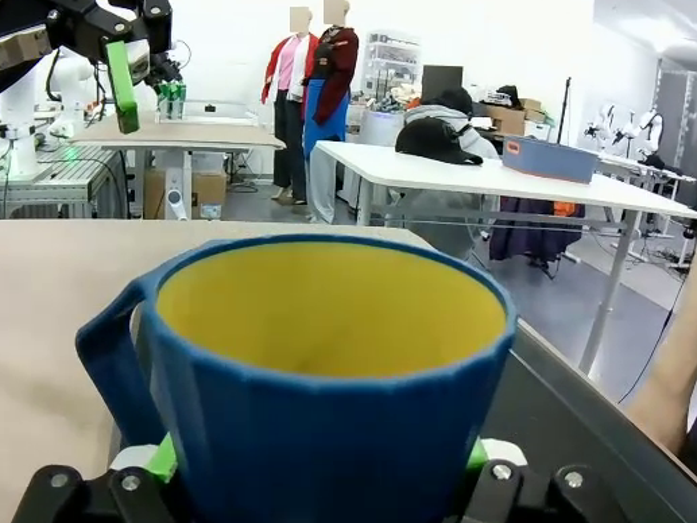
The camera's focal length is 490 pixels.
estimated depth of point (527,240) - 3.28 m
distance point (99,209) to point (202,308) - 1.50 m
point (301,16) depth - 3.65 m
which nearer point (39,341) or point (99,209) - point (39,341)
